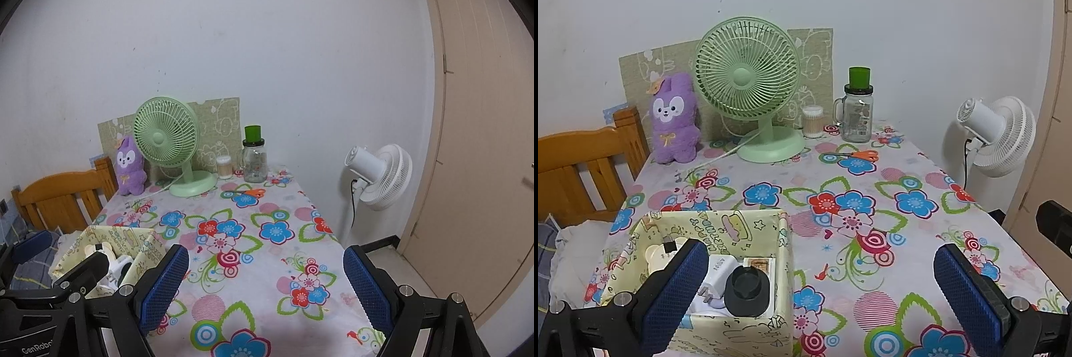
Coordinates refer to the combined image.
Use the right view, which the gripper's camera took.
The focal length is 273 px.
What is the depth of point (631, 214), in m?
0.452
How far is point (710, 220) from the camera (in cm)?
32.0
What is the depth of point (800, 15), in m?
0.637
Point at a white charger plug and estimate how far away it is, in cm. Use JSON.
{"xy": [717, 275], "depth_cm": 29.4}
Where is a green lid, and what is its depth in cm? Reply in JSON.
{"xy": [860, 77], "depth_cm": 62.0}
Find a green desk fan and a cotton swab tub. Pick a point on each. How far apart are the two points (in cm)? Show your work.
Green desk fan: at (748, 84), depth ≈ 48.5 cm
Cotton swab tub: at (813, 121), depth ≈ 71.0 cm
Offset across the image ≈ 12.4 cm
Depth offset = 71.0 − 48.5 = 22.5 cm
Straight-line distance = √(offset across the image² + depth offset²) = √(12.4² + 22.5²) = 25.7 cm
